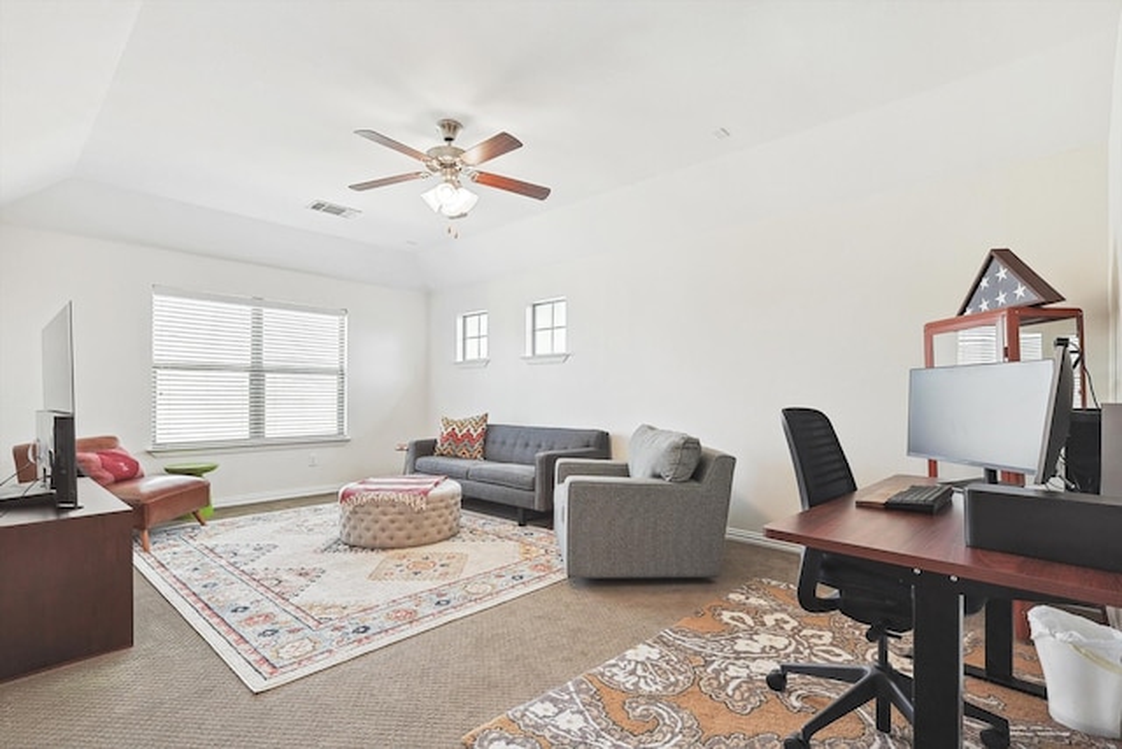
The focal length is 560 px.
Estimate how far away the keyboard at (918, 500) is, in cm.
182.9
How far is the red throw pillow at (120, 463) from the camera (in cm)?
436.3
